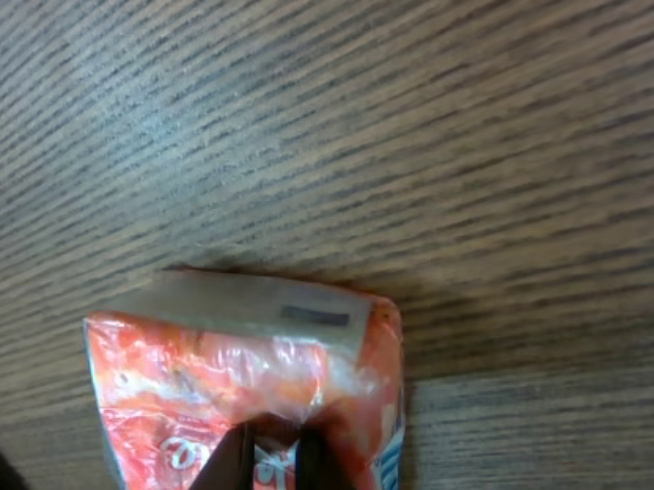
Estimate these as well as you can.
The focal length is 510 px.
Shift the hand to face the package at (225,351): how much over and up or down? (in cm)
Roughly 0.8 cm left and 2.4 cm up.
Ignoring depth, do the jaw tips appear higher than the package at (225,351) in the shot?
No.
